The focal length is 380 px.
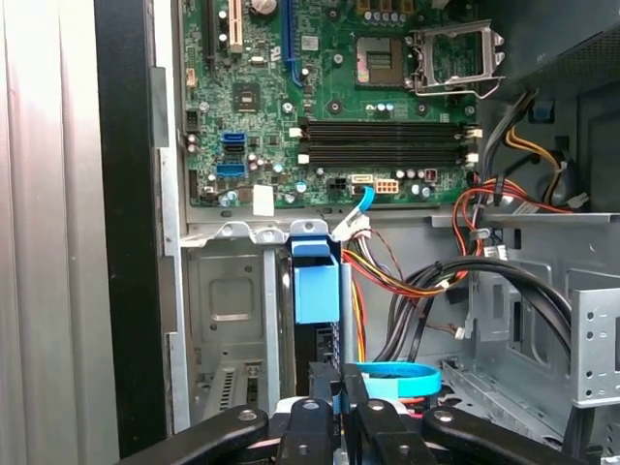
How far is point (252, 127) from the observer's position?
31.3 cm

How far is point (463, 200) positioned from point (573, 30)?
13.7 cm

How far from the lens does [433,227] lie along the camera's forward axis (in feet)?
1.132

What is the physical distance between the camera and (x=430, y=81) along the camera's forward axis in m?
0.324

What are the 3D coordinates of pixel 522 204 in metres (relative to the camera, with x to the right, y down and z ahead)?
(0.175, -0.027, 0.312)

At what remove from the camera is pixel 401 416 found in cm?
11.1

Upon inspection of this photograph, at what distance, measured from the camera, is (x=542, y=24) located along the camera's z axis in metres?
0.267

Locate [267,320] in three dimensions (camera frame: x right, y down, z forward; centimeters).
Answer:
(-2.0, 3.9, 18.2)

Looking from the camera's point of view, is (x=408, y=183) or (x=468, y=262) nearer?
(x=468, y=262)

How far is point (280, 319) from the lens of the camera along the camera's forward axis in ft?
0.617

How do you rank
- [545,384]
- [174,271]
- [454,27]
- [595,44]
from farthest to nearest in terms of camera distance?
[454,27], [545,384], [595,44], [174,271]

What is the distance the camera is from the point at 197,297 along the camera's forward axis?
1.075ft

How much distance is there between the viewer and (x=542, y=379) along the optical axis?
0.891 feet

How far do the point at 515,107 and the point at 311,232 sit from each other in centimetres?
26.1

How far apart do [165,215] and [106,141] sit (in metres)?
0.036

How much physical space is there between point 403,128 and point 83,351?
0.332 meters

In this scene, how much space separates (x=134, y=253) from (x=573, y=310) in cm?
21.6

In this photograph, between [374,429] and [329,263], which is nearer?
[374,429]

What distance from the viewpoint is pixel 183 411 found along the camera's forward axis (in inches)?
6.48

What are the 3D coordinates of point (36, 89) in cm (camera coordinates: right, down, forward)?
(-22.3, -12.0, 30.9)

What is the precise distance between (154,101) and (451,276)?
247 mm

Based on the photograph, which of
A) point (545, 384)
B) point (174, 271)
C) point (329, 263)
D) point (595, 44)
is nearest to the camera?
point (174, 271)

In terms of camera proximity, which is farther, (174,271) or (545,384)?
(545,384)
